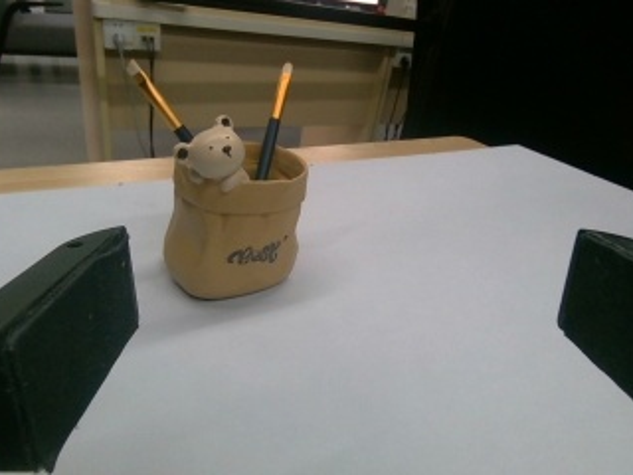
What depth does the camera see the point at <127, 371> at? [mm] Somewhere near 204 mm.
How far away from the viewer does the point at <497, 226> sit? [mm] Around 417 mm.
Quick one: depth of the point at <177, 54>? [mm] Depth: 1446 mm.
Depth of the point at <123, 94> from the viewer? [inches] It's roughly 56.2 in from the lens.
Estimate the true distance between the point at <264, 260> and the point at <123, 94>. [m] They're about 1.419 m apart.
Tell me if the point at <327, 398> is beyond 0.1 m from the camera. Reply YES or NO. YES
